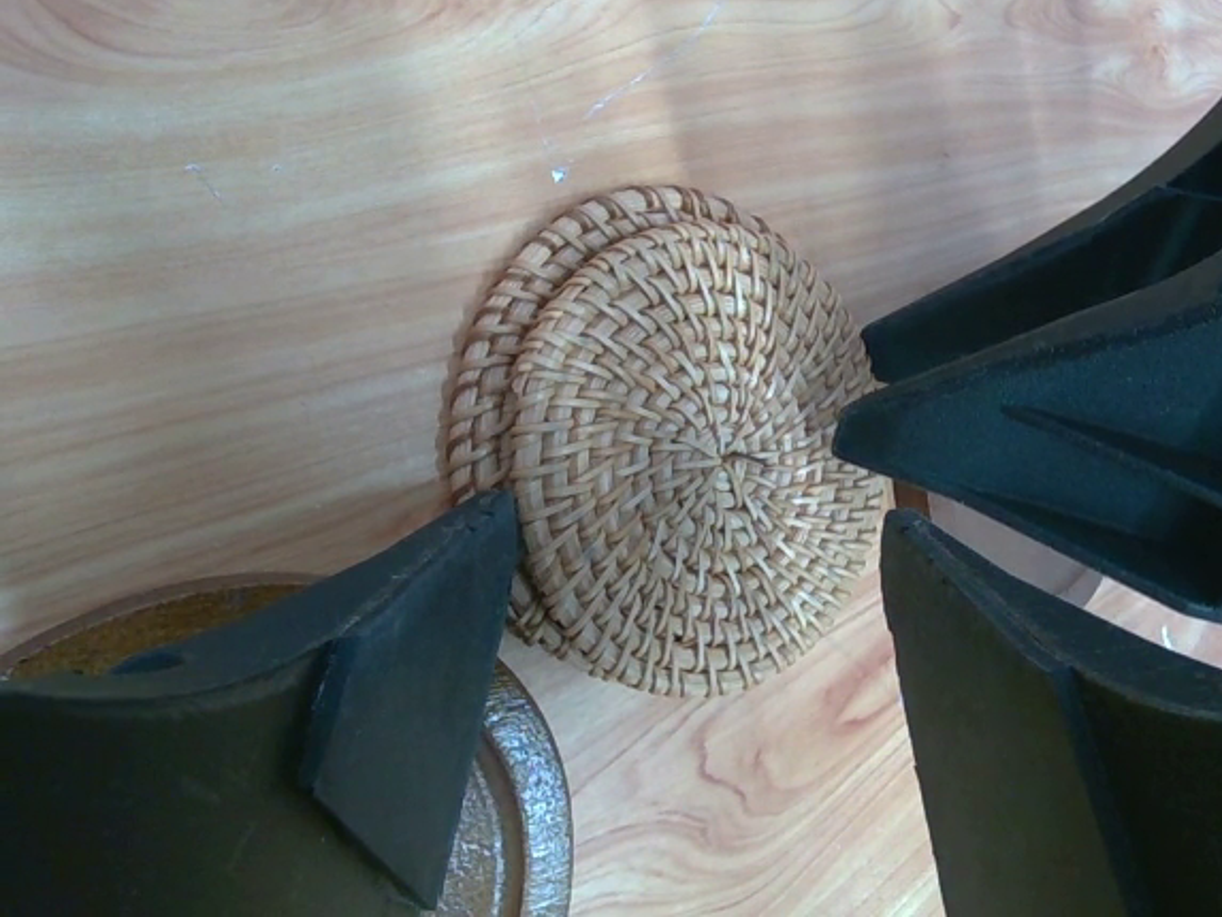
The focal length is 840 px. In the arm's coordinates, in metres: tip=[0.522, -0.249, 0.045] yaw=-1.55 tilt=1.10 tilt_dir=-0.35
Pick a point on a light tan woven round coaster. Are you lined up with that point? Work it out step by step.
Light tan woven round coaster: pixel (698, 527)
Where the gripper would land if lowered vertically: (642, 514)
Offset right in the image: about 0.014 m
Offset up in the image: about -0.003 m
Image right, in the arm's axes = (cos(yaw), sin(yaw)) = (cos(-1.55), sin(-1.55)) = (0.021, -1.000)
Image up, in the arm's axes = (-sin(yaw), cos(yaw)) = (1.000, 0.021)
Move = offset right * image right + offset up * image up = 0.014 * (0.021, -1.000) + (-0.003) * (1.000, 0.021) = (-0.003, -0.014) m
New position = tip + move = (0.522, -0.249) + (-0.003, -0.014) = (0.519, -0.263) m
Length of the move = sqrt((-0.003)^2 + (-0.014)^2) = 0.014 m
Lined up (within 0.02 m)? 0.014 < 0.02, so yes
